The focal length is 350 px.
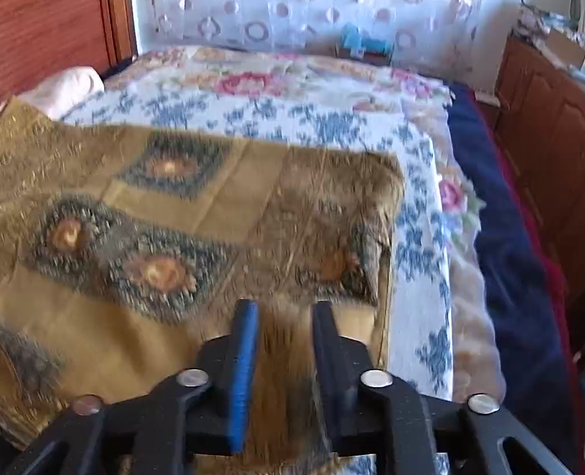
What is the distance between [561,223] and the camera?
1.19 m

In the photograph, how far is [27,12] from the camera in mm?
791

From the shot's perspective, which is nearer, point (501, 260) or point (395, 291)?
point (395, 291)

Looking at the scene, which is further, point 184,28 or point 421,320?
point 184,28

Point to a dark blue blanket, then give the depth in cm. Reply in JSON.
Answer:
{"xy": [504, 233], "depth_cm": 76.5}

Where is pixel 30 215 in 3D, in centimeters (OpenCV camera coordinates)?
(-24.3, -1.8, 27.0)

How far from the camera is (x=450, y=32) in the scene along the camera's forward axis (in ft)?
5.76

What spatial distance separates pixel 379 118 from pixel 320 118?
83mm

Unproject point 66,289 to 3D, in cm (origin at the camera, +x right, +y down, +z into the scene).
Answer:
(-16.5, 3.9, 22.7)

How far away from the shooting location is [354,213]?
0.953 ft

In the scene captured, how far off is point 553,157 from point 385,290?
1552 millimetres

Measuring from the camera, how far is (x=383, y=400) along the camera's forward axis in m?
0.07

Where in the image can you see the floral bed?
(286,107)

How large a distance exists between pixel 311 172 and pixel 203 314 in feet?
0.56

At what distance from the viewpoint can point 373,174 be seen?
325 mm

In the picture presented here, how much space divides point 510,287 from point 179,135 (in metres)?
0.67

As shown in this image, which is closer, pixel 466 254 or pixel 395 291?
pixel 395 291

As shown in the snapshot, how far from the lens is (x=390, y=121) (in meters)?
0.46

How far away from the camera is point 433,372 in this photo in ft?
0.72
